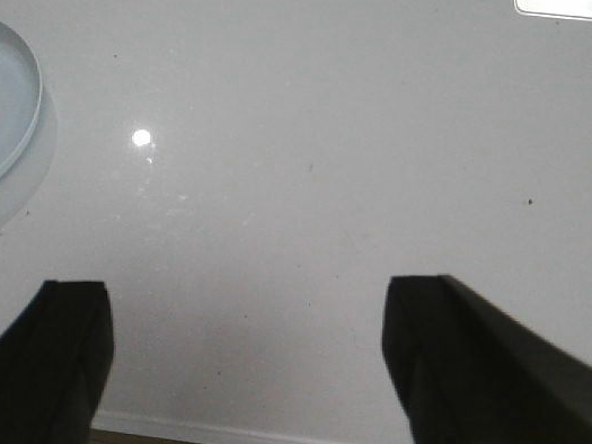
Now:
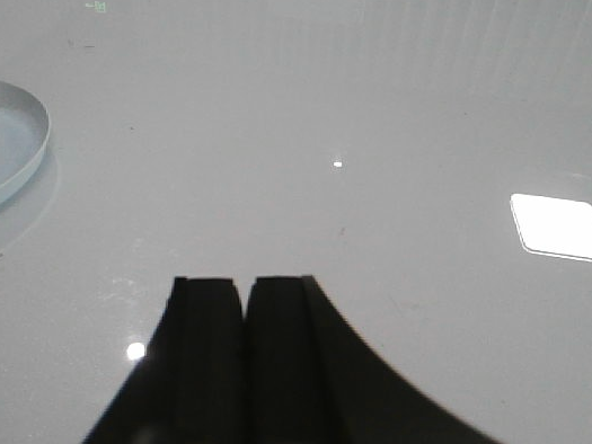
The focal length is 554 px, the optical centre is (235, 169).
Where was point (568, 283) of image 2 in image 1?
[493, 201]
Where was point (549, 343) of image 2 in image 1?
[466, 259]
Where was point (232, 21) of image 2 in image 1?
out of view
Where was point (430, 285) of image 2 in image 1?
[379, 213]
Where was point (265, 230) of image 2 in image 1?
[245, 168]
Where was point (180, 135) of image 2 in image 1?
[162, 60]
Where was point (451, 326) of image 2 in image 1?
[392, 250]
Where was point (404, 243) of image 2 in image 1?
[362, 172]
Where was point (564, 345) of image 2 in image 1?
[477, 260]
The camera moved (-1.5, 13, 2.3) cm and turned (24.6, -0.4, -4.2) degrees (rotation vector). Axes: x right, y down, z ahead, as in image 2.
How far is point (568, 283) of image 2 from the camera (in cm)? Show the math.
Same point in image 1: (493, 201)
Lens distortion: small
Without the rotation = (493, 201) rotated by (-24.6, 0.4, 4.2) degrees = (521, 486)
Disparity in y = 486 - 283 = 203 px
Pixels from centre = 486 - 169 = 317 px
Depth = (focal length · move down - pixels from centre · move ahead) / disparity = (554 · 13 - 317 · 2.3) / 203 = (7202 - 729.1) / 203 = 6472.9 / 203 = 31.9 cm
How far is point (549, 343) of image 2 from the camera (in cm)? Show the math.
Same point in image 1: (466, 259)
Lens distortion: small
Without the rotation = (466, 259) rotated by (-24.6, 0.4, 4.2) degrees = (498, 563)
Disparity in y = 563 - 343 = 220 px
Pixels from centre = 563 - 169 = 394 px
Depth = (focal length · move down - pixels from centre · move ahead) / disparity = (554 · 13 - 394 · 2.3) / 220 = (7202 - 906.2) / 220 = 6295.8 / 220 = 28.6 cm
